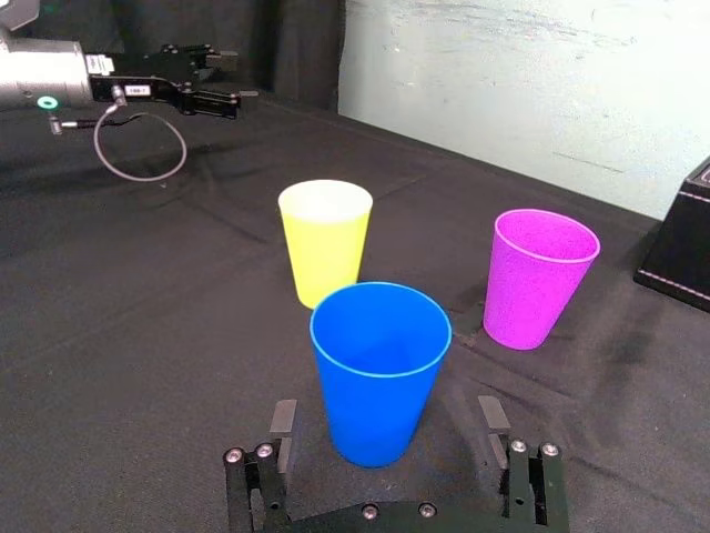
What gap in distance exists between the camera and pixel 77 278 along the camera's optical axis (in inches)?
13.71

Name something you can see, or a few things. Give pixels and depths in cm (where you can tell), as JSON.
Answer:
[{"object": "blue cup", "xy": [379, 372]}, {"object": "yellow-green cup", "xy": [324, 240], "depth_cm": 28.2}]

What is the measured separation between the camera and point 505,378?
0.925 ft

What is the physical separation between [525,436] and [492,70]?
2.441 feet

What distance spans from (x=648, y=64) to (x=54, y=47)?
74.6 cm

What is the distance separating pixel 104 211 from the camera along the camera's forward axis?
0.439 metres

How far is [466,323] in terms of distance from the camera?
0.324 meters

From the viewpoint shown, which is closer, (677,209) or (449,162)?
(677,209)

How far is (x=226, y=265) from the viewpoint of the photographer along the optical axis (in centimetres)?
37.0

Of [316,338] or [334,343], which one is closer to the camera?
[316,338]

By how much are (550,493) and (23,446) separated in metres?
0.256

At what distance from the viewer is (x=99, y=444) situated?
23.1 centimetres

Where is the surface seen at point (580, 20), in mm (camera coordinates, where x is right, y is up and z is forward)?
(346, 396, 677)

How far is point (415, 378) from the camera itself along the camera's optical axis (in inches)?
6.90

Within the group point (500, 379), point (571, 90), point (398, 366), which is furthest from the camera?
point (571, 90)

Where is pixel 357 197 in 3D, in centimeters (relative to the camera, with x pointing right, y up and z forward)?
(-0.1, 5.5, 31.4)

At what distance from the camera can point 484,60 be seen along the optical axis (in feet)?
2.650

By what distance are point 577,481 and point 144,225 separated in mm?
406
